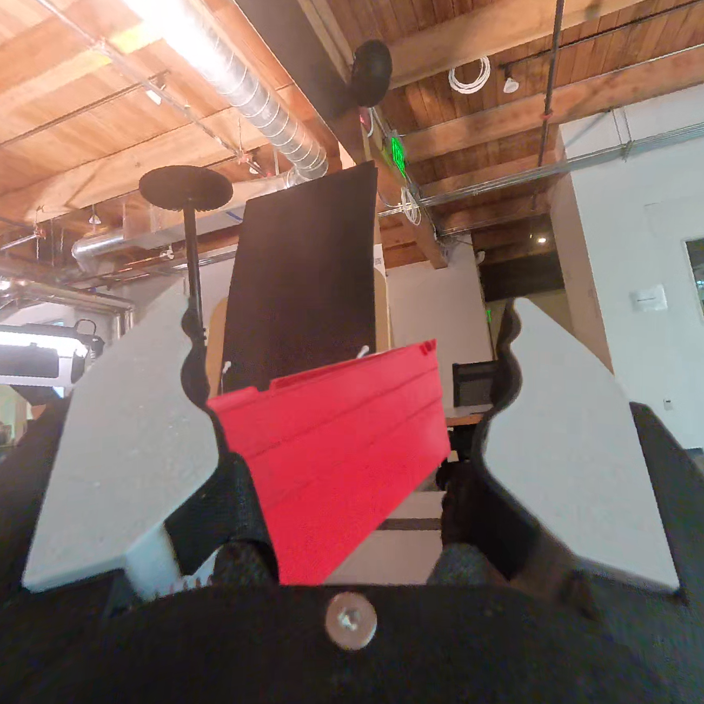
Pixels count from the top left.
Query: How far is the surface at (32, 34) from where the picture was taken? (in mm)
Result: 2645 millimeters.
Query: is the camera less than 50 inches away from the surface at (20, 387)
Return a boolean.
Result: False
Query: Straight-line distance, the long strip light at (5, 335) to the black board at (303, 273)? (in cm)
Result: 64.9 centimeters.
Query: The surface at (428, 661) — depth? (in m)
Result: 0.050 meters.
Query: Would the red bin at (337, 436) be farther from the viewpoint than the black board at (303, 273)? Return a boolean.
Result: False
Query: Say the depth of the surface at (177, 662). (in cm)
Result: 4.9 centimeters.
